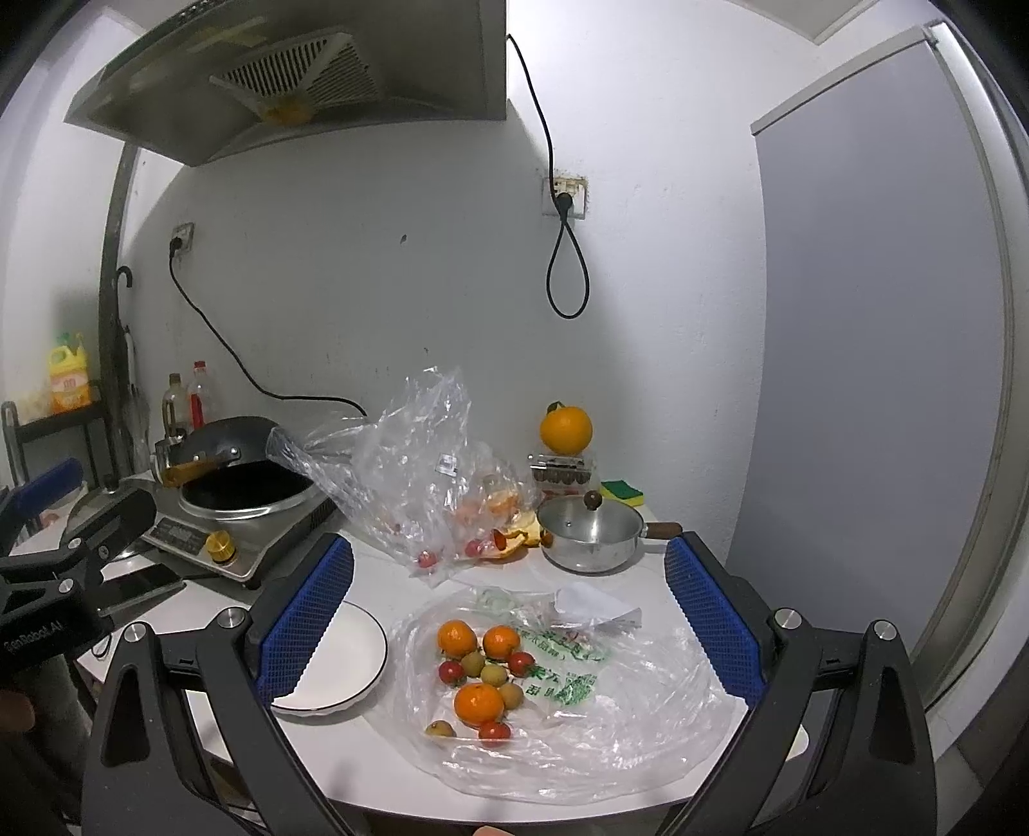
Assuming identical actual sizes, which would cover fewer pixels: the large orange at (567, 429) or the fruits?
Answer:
The large orange.
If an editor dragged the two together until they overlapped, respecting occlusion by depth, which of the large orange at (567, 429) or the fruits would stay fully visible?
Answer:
The fruits.
